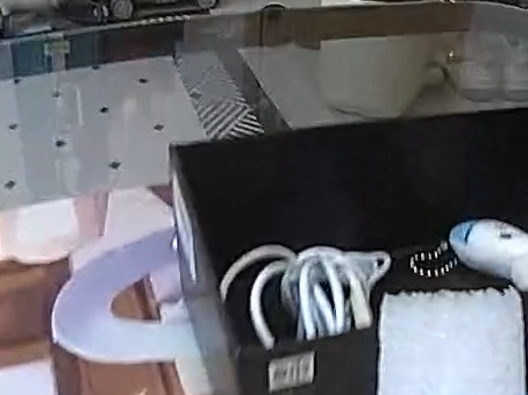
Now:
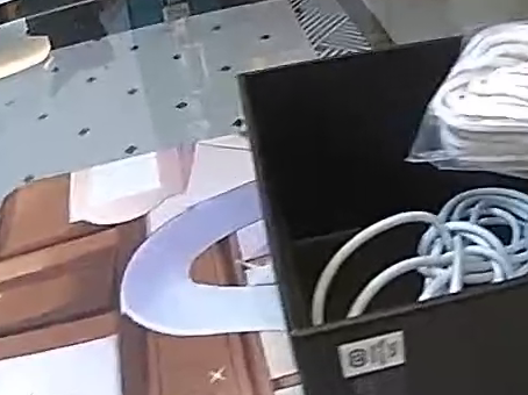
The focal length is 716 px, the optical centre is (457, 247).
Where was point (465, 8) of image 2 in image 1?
[336, 67]
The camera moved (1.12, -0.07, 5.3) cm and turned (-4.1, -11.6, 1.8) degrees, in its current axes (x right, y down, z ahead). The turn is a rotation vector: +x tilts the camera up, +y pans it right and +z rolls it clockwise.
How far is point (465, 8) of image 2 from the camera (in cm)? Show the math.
In image 1: (336, 67)
Lens distortion: too large to triangulate
Depth: about 48.1 cm
